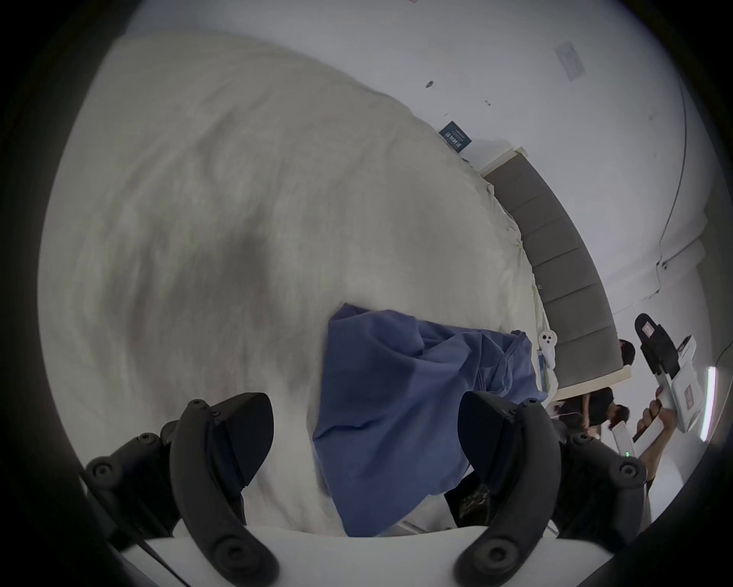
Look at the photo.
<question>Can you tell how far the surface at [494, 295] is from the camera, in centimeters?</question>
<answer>40.0</answer>
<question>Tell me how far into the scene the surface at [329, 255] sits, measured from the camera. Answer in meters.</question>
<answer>0.179</answer>
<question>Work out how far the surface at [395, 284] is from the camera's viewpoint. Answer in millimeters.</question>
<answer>223</answer>
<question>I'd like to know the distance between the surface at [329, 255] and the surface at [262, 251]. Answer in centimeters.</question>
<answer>5.7</answer>
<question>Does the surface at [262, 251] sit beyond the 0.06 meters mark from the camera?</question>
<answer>yes</answer>
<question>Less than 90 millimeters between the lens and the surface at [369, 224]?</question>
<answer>no</answer>
